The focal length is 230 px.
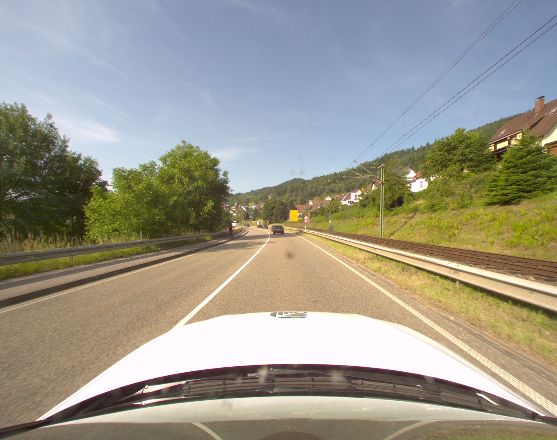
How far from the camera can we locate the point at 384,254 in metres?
7.74

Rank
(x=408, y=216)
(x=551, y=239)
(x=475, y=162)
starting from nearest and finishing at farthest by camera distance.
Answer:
(x=551, y=239) < (x=408, y=216) < (x=475, y=162)

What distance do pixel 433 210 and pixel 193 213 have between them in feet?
81.6

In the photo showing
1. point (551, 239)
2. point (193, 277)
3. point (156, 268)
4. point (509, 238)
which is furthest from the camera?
point (509, 238)

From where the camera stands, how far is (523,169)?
1442 centimetres

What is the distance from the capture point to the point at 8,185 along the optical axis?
17.7 metres

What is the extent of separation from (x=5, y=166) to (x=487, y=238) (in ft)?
104

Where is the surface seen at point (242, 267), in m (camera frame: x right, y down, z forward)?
(-1.22, 1.63, 7.89)

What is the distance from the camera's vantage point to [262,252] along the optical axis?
12.5 metres

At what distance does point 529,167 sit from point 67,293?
23052 mm

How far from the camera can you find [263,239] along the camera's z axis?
23382mm

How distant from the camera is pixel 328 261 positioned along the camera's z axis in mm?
8727

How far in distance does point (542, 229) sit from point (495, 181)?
23.4ft

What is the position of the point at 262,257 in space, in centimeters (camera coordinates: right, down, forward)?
(-73, 169, 1028)

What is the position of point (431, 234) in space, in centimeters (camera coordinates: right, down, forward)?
(1272, 117, 1856)

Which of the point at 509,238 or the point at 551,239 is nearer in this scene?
the point at 551,239

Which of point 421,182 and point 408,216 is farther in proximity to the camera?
point 421,182

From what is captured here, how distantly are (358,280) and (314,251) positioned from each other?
6313 millimetres

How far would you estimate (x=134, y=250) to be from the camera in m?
11.6

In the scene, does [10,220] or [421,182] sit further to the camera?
[421,182]

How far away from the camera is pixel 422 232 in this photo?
20158mm

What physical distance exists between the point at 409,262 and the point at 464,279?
1.98 metres

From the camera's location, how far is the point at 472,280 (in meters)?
3.76
